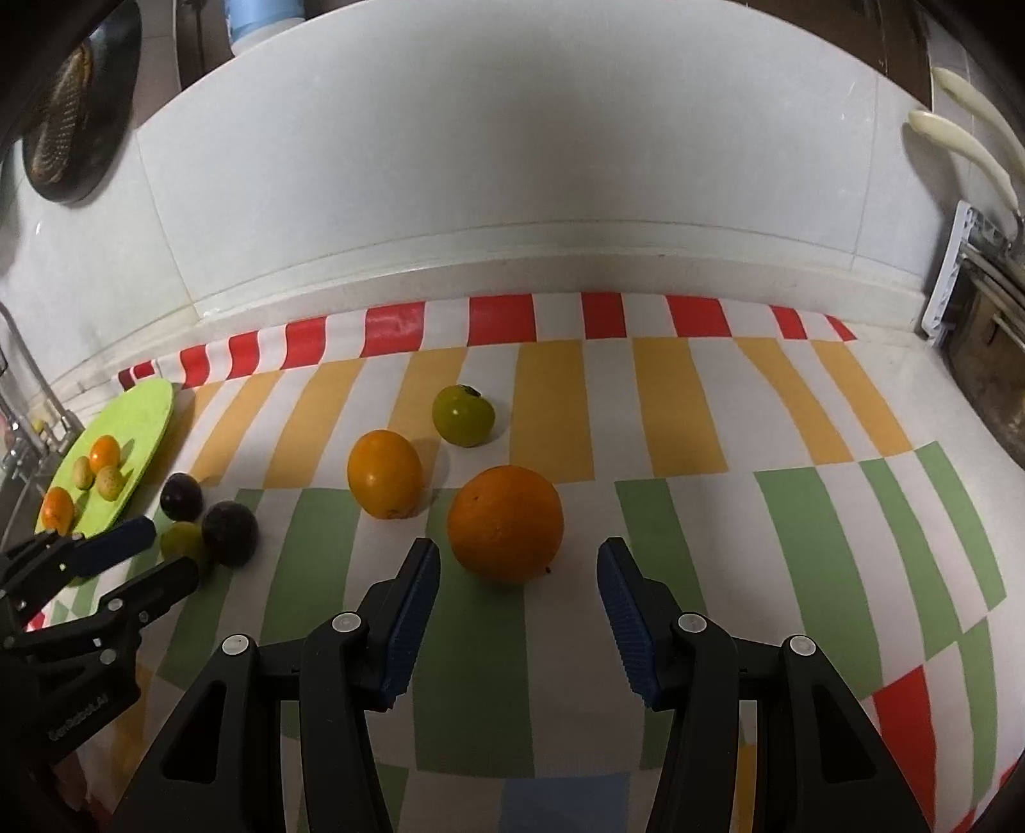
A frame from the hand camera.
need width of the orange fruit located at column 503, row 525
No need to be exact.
roughly 38mm
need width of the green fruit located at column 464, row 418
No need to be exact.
roughly 29mm
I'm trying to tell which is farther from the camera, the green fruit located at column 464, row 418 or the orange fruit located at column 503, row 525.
The green fruit is farther.
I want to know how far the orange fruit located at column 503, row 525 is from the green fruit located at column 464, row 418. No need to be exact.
roughly 66mm
